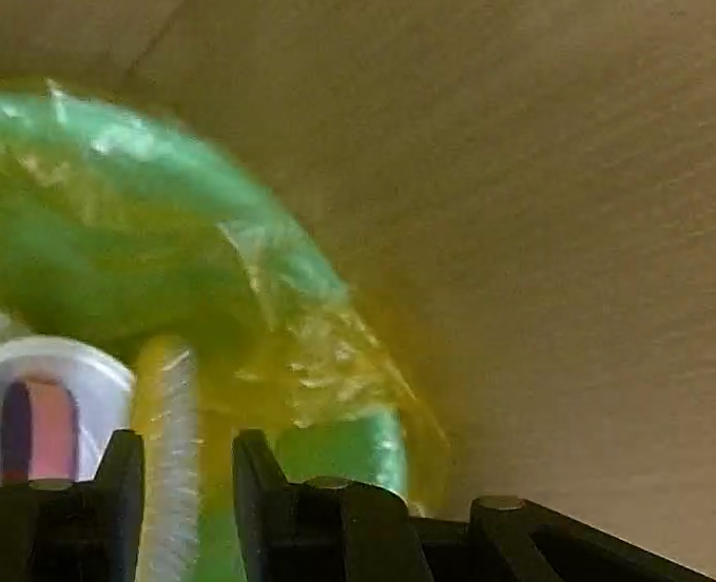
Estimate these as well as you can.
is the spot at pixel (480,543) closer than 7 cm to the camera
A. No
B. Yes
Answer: A.
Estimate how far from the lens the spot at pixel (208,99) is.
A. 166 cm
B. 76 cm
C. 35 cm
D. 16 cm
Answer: C.
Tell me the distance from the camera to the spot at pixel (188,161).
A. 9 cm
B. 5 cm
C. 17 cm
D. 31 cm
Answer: D.
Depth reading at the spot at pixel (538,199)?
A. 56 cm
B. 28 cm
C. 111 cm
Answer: B.
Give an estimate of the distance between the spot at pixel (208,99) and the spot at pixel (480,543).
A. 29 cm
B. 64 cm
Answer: A.
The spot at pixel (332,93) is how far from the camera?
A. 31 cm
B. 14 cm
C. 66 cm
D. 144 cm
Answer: A.
